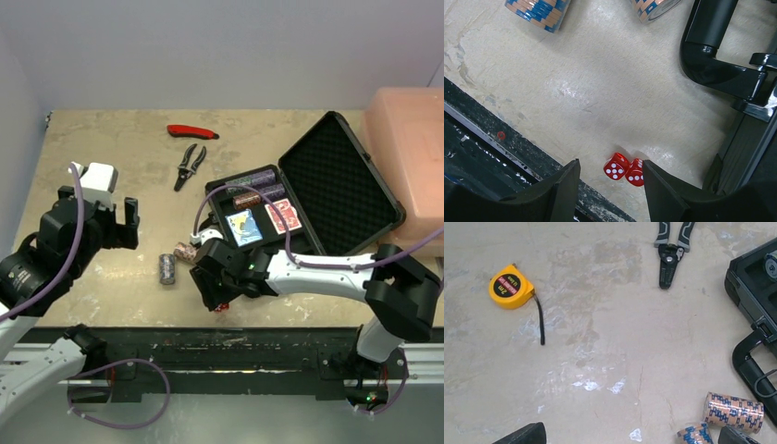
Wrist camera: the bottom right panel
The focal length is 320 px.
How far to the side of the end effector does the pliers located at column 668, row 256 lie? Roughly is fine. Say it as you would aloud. four centimetres to the right
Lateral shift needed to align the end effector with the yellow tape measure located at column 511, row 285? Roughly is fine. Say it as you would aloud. nineteen centimetres to the left
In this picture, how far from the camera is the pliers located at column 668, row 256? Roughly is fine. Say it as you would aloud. forty-nine centimetres
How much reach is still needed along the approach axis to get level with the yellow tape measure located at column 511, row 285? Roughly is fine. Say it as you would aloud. thirty-three centimetres
